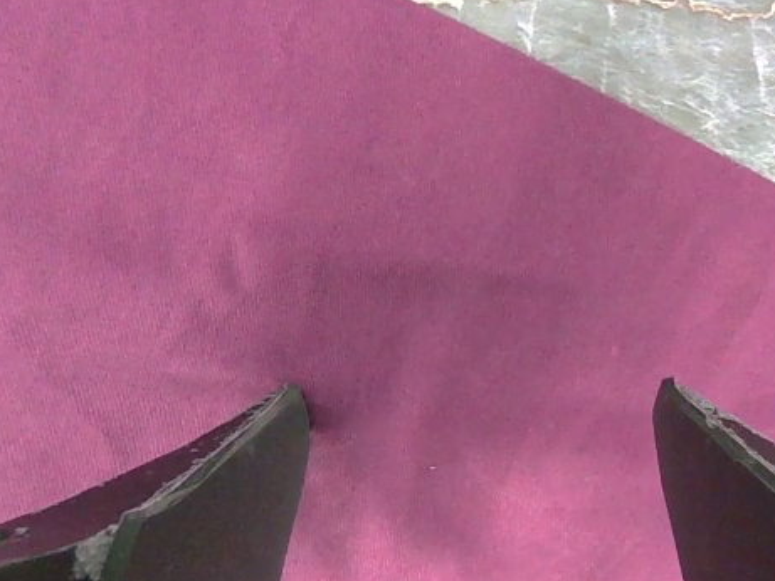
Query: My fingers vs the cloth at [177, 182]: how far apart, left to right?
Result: 5.7 cm left.
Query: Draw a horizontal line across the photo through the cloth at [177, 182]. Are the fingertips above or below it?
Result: Below.
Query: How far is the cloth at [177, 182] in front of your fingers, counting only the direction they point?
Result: Approximately 2.4 cm.
